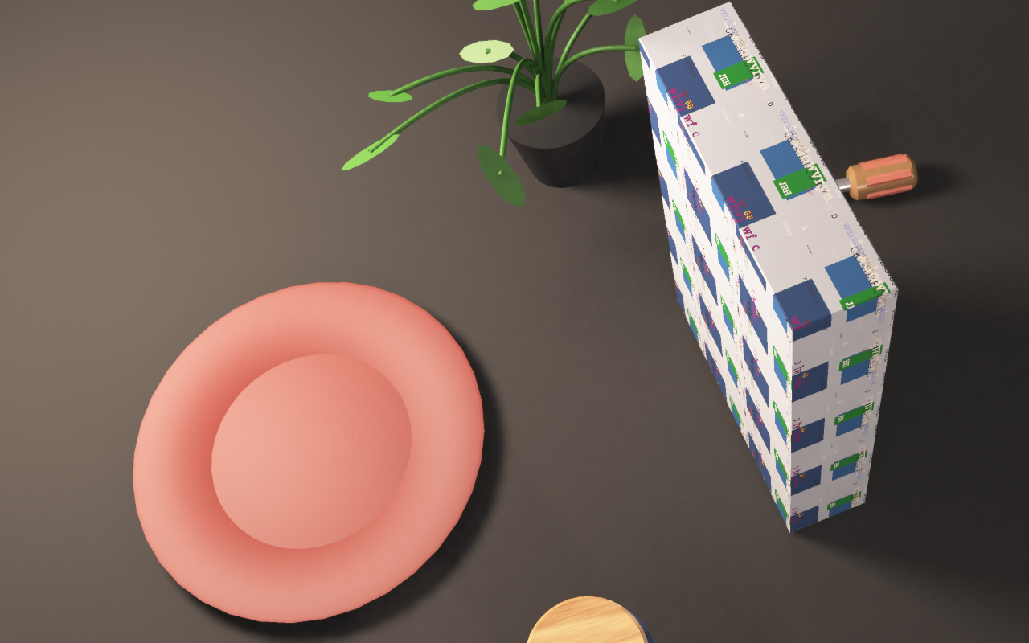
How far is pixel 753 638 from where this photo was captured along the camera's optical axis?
2.854ft

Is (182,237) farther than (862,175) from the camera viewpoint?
Yes

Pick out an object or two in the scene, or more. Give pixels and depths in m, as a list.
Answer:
- screwdriver (879,177): 0.973 m

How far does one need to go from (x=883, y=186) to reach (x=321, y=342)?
424mm

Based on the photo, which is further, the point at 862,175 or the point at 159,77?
the point at 159,77

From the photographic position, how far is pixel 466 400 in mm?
964

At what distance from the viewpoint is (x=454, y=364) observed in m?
0.978

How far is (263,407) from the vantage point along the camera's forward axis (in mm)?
1002

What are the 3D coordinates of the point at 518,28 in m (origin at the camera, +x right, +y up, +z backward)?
(0.003, 0.241, -1.123)

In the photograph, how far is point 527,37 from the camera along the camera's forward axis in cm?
92.5

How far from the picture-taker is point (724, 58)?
705mm

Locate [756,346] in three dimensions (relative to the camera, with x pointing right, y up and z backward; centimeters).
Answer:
(13.1, -1.3, -73.8)

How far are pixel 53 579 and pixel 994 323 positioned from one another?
0.683m

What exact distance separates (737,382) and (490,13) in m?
0.434

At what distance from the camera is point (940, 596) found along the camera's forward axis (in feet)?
2.826

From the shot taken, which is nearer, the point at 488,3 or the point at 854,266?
the point at 854,266

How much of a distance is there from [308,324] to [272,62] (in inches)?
10.36

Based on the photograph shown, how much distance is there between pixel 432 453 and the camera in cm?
95.6
